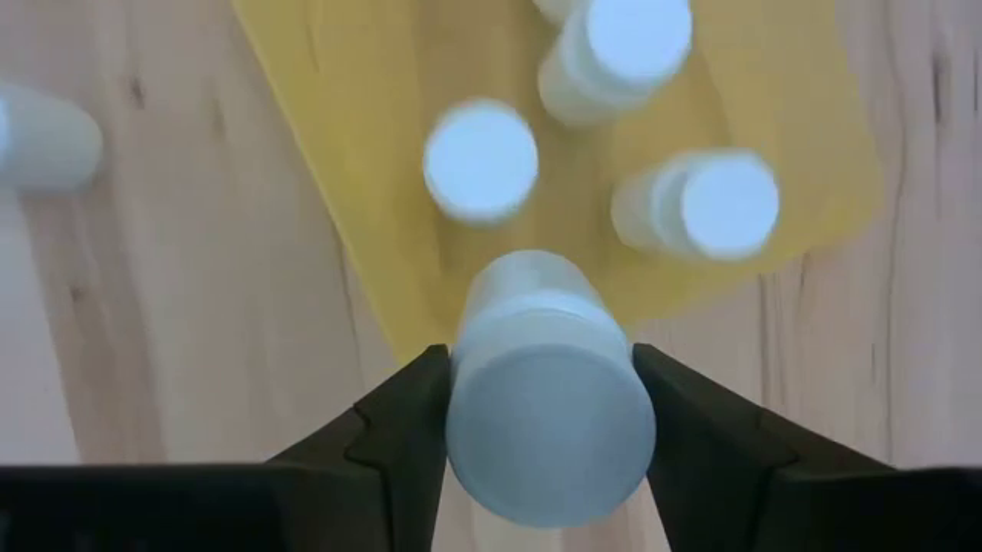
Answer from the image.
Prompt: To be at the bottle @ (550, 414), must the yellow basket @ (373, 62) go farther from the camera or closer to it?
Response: closer

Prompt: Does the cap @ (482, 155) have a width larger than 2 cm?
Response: yes

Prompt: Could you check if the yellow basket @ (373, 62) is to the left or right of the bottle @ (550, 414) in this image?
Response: left

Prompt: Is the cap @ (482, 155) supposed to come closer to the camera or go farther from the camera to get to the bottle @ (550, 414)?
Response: closer

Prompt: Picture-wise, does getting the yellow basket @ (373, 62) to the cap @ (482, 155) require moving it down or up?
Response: down

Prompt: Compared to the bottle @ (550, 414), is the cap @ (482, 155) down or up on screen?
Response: up

